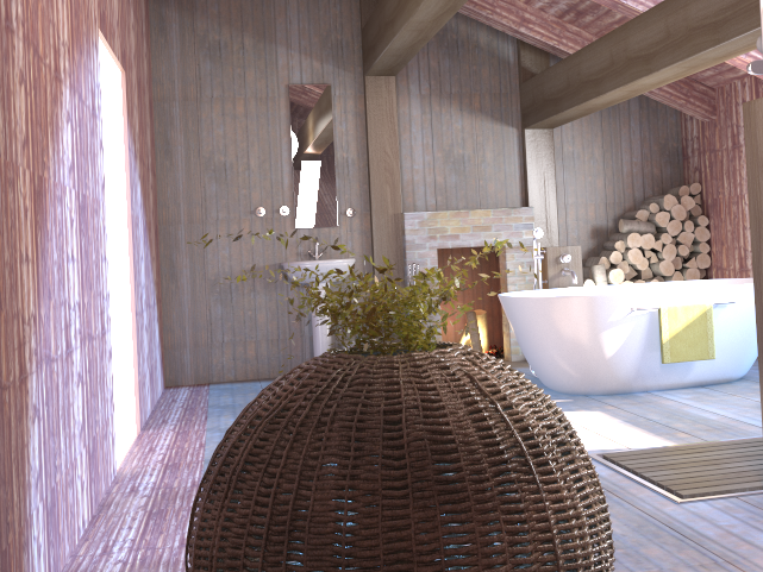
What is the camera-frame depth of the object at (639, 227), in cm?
905.3
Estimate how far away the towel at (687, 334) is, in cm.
657.7
